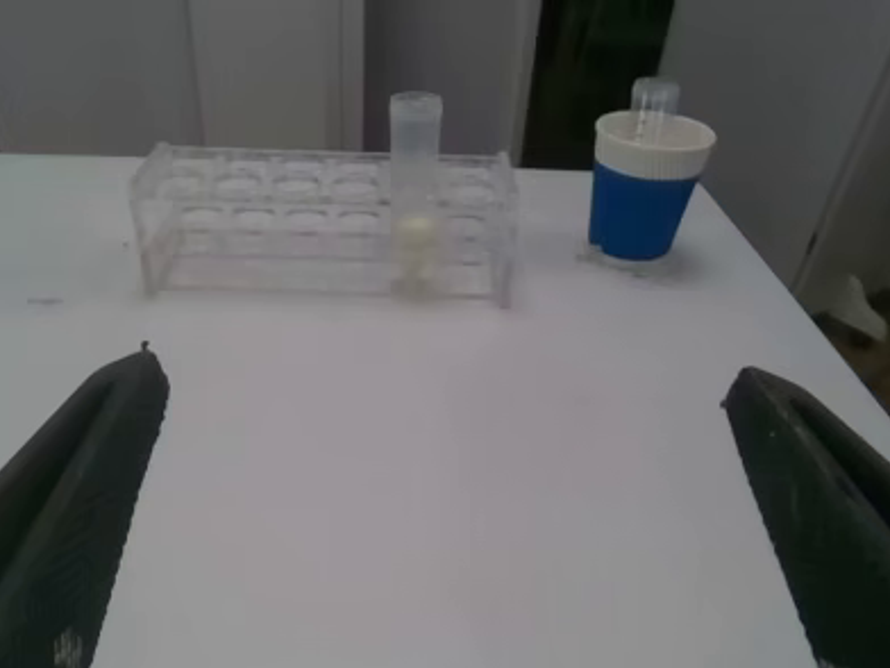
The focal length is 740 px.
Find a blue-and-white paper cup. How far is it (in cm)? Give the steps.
Location: (645, 173)
Opposite edges: (594, 184), (691, 190)
Apparent size = √((691 - 594)² + (190 - 184)²) = 97 px
Real size ≈ 6.4 cm
Distance from the camera = focal length × real size / apparent size = 740 × 6.4 / 97 = 48.8 cm
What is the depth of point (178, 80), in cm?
131.1
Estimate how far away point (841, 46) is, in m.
1.335
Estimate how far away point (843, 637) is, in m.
0.087
